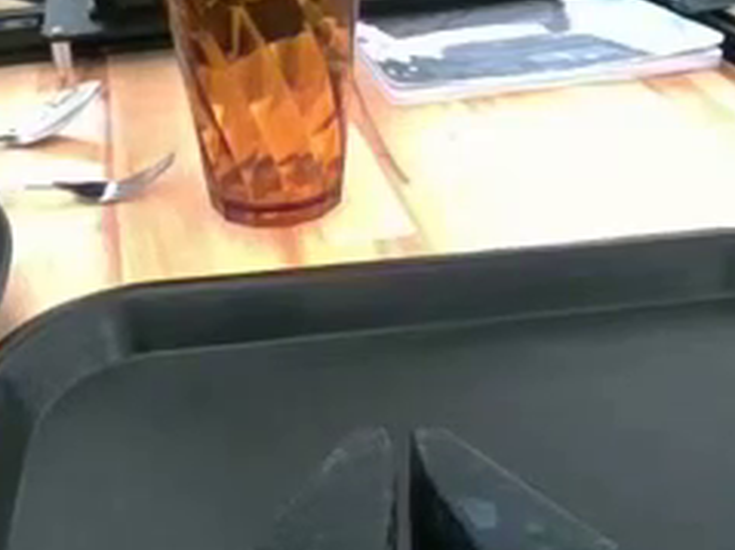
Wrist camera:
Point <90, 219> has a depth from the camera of 47.7 cm.
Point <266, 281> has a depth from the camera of 39.9 cm.
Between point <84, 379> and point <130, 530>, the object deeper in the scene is point <84, 379>.
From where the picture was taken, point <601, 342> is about 39.0 cm away.
